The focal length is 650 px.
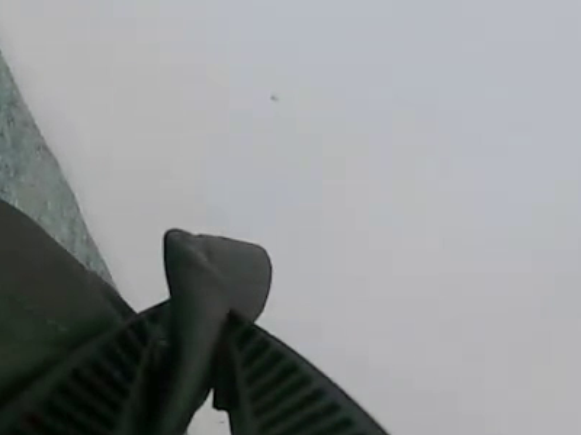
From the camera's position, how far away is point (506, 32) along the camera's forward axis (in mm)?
306

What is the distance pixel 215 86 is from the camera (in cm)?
33.5

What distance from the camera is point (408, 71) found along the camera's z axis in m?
0.32

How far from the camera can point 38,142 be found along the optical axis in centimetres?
34.4

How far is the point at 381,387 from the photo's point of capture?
0.44m

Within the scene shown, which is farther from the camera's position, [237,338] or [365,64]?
[365,64]

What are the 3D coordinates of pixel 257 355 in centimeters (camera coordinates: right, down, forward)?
(-0.6, 2.3, 11.0)

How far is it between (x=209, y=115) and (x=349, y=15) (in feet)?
0.29

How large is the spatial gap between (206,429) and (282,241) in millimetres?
177

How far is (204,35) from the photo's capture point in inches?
12.64

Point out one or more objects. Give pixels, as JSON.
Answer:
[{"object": "shirt", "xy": [215, 267]}]

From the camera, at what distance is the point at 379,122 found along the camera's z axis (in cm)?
33.6

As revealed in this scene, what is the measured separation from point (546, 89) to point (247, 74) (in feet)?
0.47

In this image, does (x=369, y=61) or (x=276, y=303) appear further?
(x=276, y=303)

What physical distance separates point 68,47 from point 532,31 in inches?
8.84

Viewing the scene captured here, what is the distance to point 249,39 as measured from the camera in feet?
1.05

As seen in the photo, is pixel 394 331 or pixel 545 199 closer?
pixel 545 199

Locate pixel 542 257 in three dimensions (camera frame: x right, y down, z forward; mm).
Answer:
(137, 22, 369)
